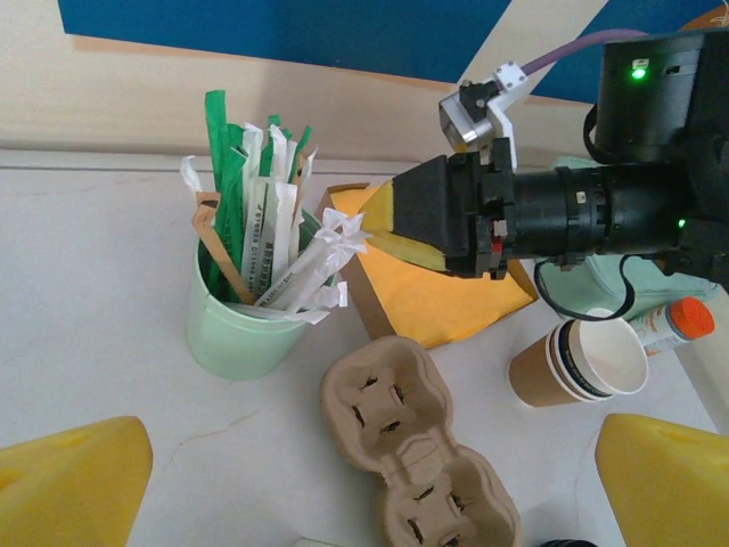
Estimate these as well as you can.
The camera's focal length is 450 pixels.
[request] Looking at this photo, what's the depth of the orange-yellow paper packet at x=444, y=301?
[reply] Somewhere near 514 mm.
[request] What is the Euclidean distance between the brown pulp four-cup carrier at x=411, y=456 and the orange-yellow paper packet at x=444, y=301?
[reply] Roughly 195 mm in a straight line.
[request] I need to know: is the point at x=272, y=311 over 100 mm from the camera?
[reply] Yes.
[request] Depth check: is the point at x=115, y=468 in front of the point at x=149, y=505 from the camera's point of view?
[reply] Yes.
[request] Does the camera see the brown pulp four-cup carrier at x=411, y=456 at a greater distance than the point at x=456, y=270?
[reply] Yes.
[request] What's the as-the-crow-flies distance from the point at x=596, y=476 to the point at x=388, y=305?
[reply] My estimate is 325 mm.
